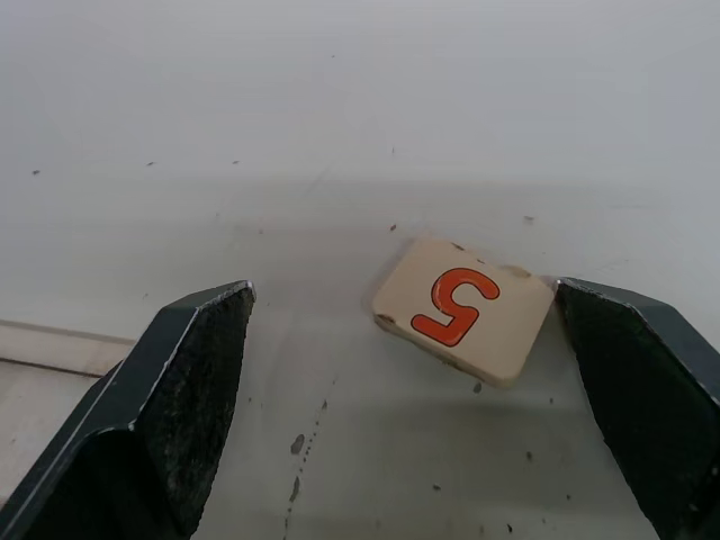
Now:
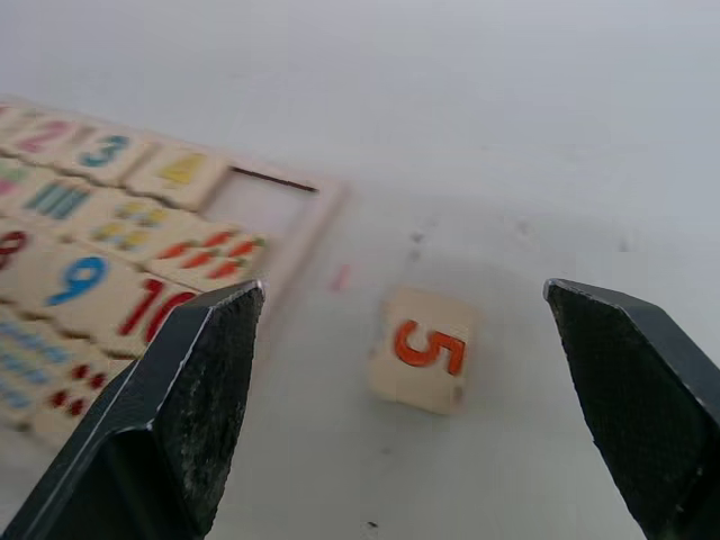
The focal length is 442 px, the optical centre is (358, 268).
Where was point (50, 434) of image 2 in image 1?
out of view
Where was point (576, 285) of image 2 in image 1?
on the gripper
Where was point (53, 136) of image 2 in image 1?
out of view
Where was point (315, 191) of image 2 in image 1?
hidden
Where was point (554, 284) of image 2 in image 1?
on the gripper
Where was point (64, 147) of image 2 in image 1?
out of view
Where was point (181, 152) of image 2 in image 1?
out of view
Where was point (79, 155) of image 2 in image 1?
out of view
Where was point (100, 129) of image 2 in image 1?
out of view
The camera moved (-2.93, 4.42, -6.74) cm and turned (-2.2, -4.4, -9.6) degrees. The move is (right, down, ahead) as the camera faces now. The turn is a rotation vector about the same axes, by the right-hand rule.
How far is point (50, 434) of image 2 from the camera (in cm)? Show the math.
In image 1: out of view, so can't triangulate
Estimated depth ≈ 12.0 cm
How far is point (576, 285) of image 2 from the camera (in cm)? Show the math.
In image 1: it moves with the camera, so can't triangulate
Estimated depth ≈ 9.5 cm
